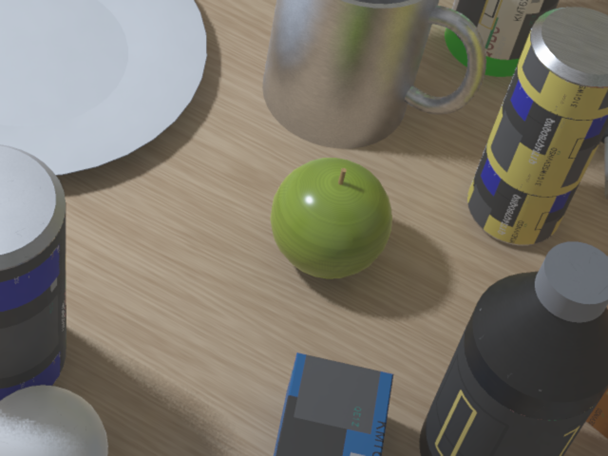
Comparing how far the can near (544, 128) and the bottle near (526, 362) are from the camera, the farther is the can.
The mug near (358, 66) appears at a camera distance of 68.2 cm.
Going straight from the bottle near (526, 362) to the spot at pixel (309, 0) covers 23.5 cm.
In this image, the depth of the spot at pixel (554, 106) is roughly 62.2 cm.
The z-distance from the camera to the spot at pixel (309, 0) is 66.1 cm.
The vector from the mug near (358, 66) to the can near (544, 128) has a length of 10.7 cm.
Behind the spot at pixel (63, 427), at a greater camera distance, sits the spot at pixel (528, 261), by 16.0 cm.
